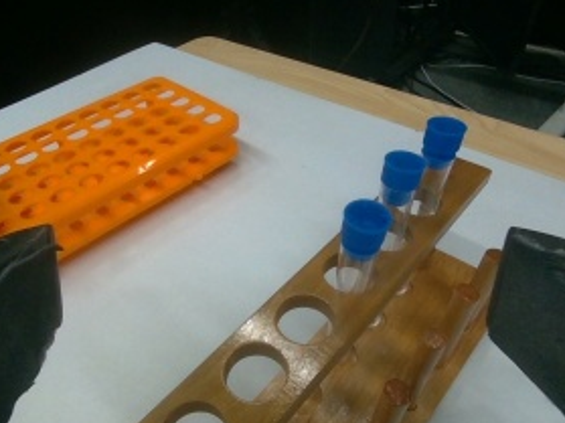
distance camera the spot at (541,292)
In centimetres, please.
8.1 cm.
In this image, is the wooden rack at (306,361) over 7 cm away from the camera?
Yes.
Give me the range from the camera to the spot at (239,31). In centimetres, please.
160.5 cm.
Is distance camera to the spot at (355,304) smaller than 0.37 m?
Yes.
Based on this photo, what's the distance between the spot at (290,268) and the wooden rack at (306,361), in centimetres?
14.6 cm.
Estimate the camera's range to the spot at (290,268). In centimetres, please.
30.4 cm.
